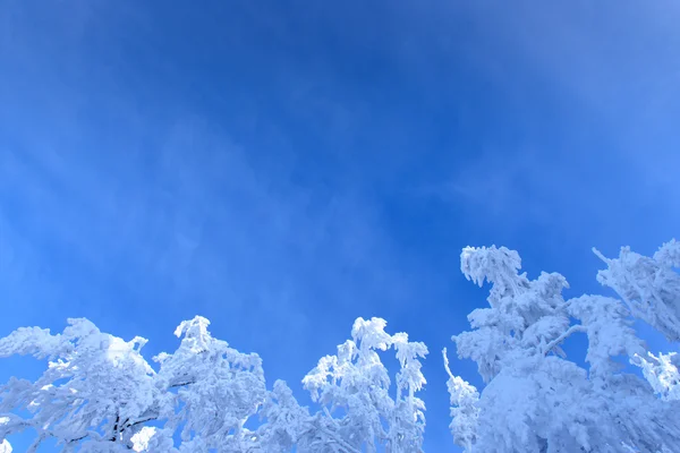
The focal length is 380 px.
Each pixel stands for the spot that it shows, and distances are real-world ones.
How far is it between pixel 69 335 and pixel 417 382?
18.6m

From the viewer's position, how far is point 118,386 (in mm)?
11766

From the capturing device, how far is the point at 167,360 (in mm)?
16359

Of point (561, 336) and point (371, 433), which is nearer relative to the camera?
point (561, 336)

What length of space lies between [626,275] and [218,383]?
1323cm

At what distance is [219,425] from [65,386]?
5393 millimetres

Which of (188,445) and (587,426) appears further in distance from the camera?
(188,445)

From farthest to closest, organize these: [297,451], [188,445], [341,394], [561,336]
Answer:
[341,394] → [297,451] → [188,445] → [561,336]

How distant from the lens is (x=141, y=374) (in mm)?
12250

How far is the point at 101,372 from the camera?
11.4 meters

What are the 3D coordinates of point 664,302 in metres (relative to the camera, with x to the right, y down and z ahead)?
(7.75, 1.82, 8.96)

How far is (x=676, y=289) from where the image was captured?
8.66m

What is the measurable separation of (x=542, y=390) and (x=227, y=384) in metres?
10.6

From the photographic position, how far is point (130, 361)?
12.1 m

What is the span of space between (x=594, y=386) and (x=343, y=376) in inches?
615

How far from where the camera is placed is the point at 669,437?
7.25m

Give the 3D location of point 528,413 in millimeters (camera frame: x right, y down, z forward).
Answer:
(3581, 3560, 7129)

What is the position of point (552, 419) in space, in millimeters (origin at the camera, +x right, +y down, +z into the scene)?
(4048, 3681, 7156)

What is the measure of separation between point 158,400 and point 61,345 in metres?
3.57

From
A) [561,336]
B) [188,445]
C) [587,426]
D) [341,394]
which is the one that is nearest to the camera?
[587,426]

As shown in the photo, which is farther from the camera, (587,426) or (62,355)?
(62,355)

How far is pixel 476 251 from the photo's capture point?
578 inches

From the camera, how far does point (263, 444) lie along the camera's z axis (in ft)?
49.6
